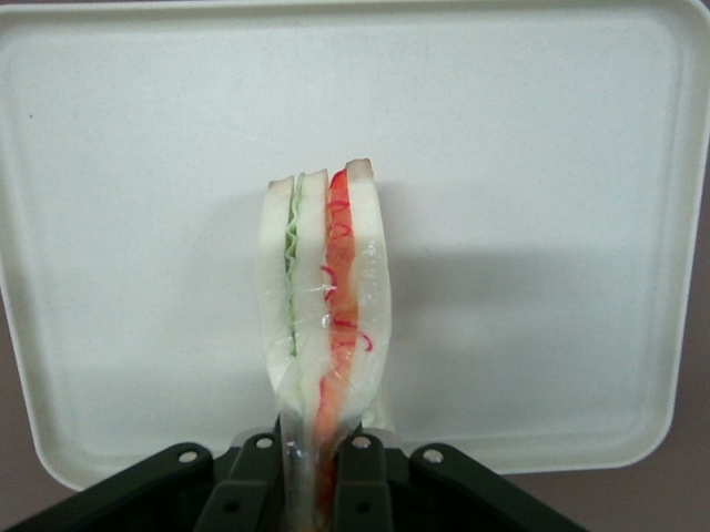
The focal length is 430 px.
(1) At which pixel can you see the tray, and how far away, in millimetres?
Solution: (533, 167), 235 millimetres
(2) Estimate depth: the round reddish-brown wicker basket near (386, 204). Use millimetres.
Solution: Not found.
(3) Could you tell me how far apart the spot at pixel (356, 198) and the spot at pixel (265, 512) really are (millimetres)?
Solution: 110
